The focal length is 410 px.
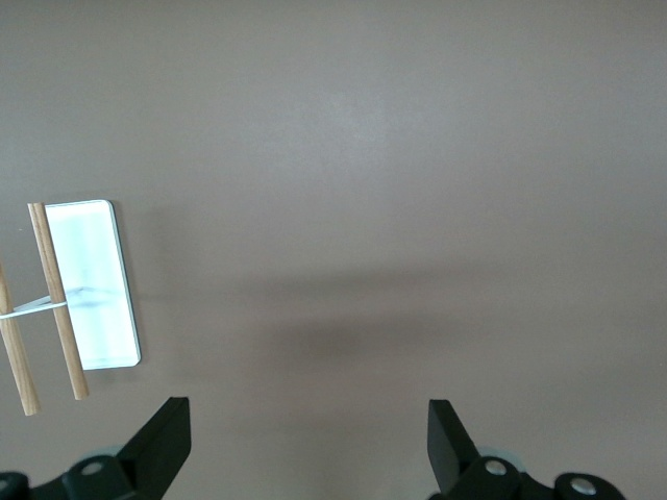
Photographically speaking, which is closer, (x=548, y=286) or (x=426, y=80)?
(x=426, y=80)

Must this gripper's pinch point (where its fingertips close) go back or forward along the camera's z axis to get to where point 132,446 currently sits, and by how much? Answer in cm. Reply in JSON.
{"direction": "back", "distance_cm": 4.8}

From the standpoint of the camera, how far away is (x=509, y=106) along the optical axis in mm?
507

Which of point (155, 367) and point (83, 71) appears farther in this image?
point (155, 367)

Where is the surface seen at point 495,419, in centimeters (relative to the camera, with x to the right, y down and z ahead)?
(22.9, 23.8, 57.8)

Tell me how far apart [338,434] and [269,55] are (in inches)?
20.97

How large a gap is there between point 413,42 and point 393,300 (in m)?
0.333

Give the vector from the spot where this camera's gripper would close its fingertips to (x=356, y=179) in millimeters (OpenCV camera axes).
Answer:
(37, -160, 367)

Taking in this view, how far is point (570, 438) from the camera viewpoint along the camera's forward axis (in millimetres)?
578

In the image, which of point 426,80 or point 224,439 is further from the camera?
point 224,439

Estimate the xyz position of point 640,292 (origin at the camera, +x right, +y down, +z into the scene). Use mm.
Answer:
(408, 51, 538)

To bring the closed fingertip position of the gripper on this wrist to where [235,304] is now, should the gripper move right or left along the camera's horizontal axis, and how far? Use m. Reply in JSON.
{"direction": "left", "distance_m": 0.133}

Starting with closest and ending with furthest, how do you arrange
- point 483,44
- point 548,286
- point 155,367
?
point 483,44 < point 548,286 < point 155,367

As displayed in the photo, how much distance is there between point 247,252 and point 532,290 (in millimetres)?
390

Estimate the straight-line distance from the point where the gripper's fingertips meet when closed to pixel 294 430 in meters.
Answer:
0.479

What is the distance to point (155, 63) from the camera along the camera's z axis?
0.518 metres

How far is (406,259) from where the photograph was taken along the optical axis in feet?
1.790

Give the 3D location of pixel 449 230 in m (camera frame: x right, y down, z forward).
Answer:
(0.150, -0.032, 0.536)

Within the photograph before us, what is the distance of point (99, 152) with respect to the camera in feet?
1.773

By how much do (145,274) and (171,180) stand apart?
0.138 metres

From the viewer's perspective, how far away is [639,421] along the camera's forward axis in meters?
0.569

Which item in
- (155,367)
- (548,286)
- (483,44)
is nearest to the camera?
(483,44)

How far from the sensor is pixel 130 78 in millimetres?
522

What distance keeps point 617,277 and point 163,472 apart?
0.596 metres

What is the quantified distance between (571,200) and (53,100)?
69.5 cm

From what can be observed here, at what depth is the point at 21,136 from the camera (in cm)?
54.2

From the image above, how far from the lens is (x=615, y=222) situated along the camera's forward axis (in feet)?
1.720
